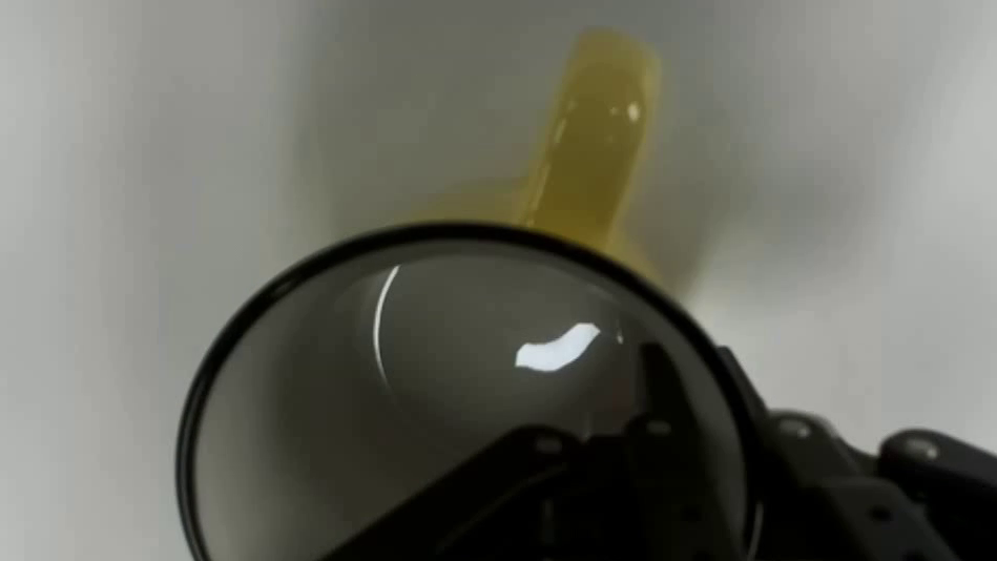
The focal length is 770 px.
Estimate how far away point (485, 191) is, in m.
0.181
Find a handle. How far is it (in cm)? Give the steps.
Location: (598, 129)
Edges: (550, 124), (642, 152)
Span in pixels = sqrt((642 - 550)^2 + (152 - 124)^2) = 96 px
Physical span: about 2.2 cm
Distance = focal length * physical span / span in pixels = 770 * 2.2 / 96 = 17.6 cm
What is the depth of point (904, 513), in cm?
9.8
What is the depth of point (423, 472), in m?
0.194
